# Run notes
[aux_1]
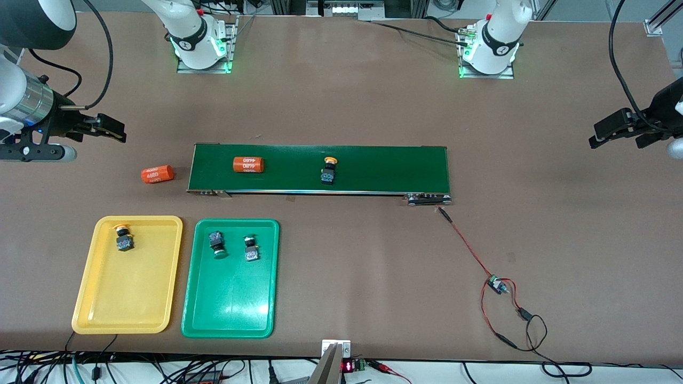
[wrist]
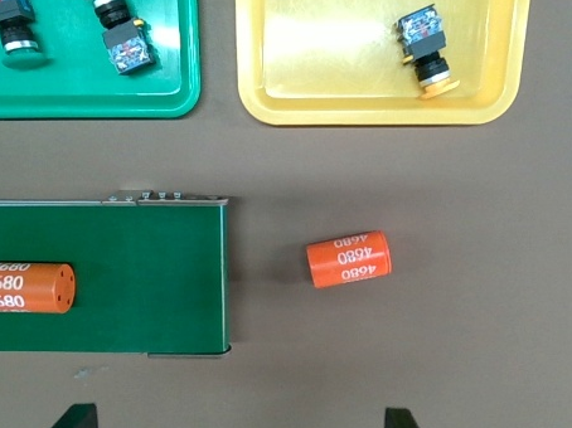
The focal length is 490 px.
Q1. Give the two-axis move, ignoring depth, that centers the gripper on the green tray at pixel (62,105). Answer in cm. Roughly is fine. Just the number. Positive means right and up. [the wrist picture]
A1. -20, +16

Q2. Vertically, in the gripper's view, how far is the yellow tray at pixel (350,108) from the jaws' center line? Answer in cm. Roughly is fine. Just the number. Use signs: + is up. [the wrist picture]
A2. +15

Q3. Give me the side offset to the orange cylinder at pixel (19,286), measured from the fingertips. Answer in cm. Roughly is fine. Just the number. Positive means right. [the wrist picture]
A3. -22

